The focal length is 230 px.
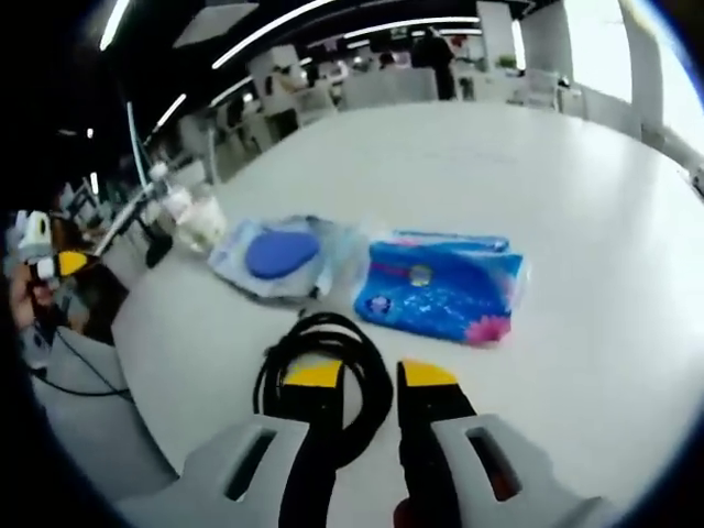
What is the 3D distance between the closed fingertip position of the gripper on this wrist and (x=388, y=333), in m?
0.05

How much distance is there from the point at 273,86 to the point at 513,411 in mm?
3544

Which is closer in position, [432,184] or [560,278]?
[560,278]

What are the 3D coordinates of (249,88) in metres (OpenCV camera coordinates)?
(-2.023, -2.996, 2.953)

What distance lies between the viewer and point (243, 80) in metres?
2.83

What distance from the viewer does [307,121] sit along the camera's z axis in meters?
2.48

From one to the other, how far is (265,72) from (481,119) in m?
3.92

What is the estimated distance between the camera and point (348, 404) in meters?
0.14

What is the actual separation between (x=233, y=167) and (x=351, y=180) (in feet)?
13.43

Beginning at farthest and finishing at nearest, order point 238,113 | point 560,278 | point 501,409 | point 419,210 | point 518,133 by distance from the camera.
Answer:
point 238,113 → point 518,133 → point 419,210 → point 560,278 → point 501,409

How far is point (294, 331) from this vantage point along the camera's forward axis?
0.18 meters

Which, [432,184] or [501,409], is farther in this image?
[432,184]

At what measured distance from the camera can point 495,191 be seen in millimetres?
272

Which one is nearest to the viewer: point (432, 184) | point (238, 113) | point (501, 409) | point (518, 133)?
point (501, 409)

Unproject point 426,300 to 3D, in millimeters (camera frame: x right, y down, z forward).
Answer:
(50, 35, 181)

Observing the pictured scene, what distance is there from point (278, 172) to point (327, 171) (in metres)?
0.16

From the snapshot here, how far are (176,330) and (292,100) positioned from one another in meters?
3.06

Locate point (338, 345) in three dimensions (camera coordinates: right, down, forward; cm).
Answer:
(-1.9, 6.8, 17.1)

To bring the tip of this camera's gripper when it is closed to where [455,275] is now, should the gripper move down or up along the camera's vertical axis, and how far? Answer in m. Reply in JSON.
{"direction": "up", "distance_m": 0.041}

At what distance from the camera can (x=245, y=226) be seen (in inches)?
12.12

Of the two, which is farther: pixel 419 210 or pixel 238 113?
pixel 238 113

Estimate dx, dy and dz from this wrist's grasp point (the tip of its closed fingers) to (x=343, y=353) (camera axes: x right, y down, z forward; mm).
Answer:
(-26, 18, 39)

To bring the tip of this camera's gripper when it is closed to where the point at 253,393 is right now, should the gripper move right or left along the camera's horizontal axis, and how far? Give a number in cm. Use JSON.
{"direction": "left", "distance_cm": 10.2}

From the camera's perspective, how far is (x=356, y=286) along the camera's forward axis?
210mm

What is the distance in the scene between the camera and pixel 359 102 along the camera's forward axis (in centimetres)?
92.9

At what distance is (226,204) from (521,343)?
0.59m

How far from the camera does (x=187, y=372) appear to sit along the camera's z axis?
0.18 meters
